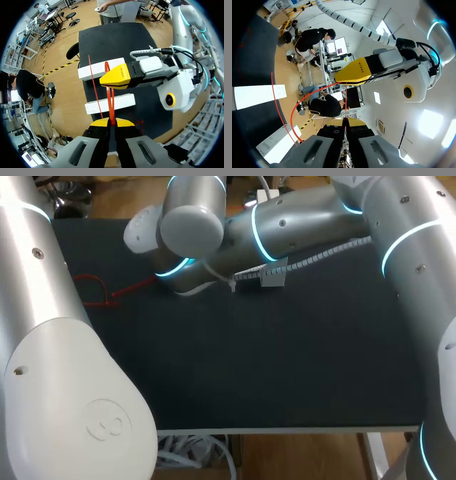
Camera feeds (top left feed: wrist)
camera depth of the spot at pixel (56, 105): 123.2 centimeters
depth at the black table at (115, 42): 53.4 centimeters
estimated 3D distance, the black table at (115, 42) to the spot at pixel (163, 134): 204.9 centimeters
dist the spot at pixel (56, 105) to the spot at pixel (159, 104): 178.9 centimeters
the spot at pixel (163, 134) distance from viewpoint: 119.6 centimeters
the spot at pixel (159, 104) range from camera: 51.1 centimeters
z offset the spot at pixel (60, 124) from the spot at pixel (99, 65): 79.9 centimeters
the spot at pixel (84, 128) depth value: 122.2 centimeters
